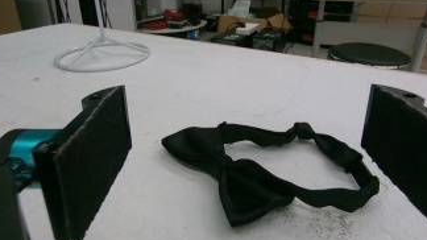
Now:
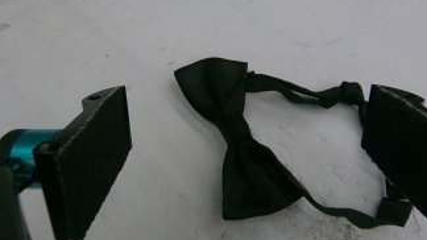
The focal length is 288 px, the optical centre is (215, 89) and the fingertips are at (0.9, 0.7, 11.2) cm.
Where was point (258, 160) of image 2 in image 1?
[247, 174]
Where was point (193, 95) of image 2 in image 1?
[180, 151]
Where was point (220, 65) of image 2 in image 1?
[198, 131]
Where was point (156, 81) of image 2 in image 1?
[146, 154]
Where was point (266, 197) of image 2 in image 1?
[262, 197]
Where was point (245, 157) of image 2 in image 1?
[235, 176]
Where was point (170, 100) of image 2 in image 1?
[162, 163]
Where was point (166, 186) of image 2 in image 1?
[171, 222]
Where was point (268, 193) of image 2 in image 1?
[262, 194]
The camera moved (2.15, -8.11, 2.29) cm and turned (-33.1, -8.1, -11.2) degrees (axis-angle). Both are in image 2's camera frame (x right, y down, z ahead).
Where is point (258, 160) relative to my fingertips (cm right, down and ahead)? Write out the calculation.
Match in image 1: (247, 174)
Lens distortion: small
Corrected for the turn = (247, 174) rotated by (33.1, 8.1, 11.2) degrees = (289, 13)
Parallax in y = 13 - 160 = -147 px
Pixels from centre = 13 - 89 = -76 px
Depth = (focal length · move down - pixels from centre · move ahead) / parallax = (288 · (-8.11) - (-76) · 2.29) / (-147) = (-2335.68 - (-174.04)) / (-147) = -2161.64 / (-147) = 14.7 cm
Right of the camera = (x - centre x) · depth / focal length = (258 - 215) · 14.7 / 288 = 2.2 cm
Down from the camera = (y - centre y) · depth / focal length = (160 - 89) · 14.7 / 288 = 3.6 cm
From the fingertips = (right, down, depth) - fingertips = (2.2, 3.6, 14.7) - (0.9, 0.7, 11.2) = (1.3, 2.9, 3.5) cm
Between the fingers? no
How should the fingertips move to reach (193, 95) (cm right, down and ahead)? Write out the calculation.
Match in image 1: (180, 151)
Lens distortion: small
Corrected for the turn = (180, 151) rotated by (33.1, 8.1, 11.2) degrees = (226, -25)
Parallax in y = -25 - 95 = -120 px
Pixels from centre = -25 - 89 = -114 px
Depth = (focal length · move down - pixels from centre · move ahead) / parallax = (288 · (-8.11) - (-114) · 2.29) / (-120) = (-2335.68 - (-261.06)) / (-120) = -2074.62 / (-120) = 17.3 cm
Right of the camera = (x - centre x) · depth / focal length = (193 - 215) · 17.3 / 288 = -1.3 cm
Down from the camera = (y - centre y) · depth / focal length = (95 - 89) · 17.3 / 288 = 0.4 cm
From the fingertips = (right, down, depth) - fingertips = (-1.3, 0.4, 17.3) - (0.9, 0.7, 11.2) = (-2.2, -0.3, 6.1) cm
Between the fingers? no
